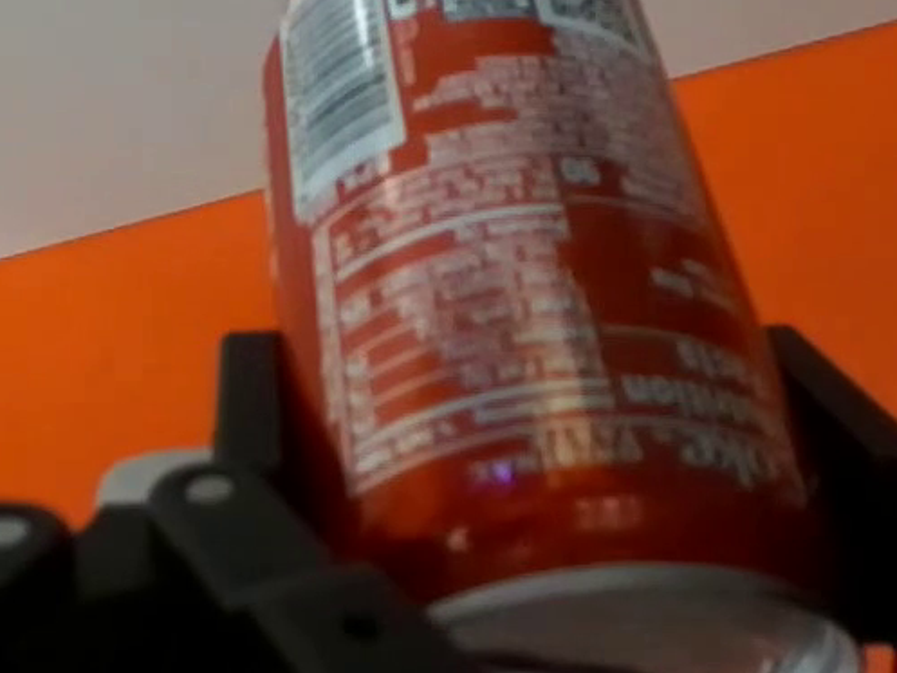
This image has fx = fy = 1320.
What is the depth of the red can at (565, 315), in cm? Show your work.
Physical span ≈ 5.2 cm
Edges: (302, 399), (737, 262)
Span in the image = √((737 − 302)² + (399 − 262)²) = 456 px
Depth = focal length × physical span / span in the image = 1320 × 5.2 / 456 = 15.1 cm
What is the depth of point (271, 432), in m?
0.138
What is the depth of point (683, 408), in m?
0.125
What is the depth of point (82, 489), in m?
0.415
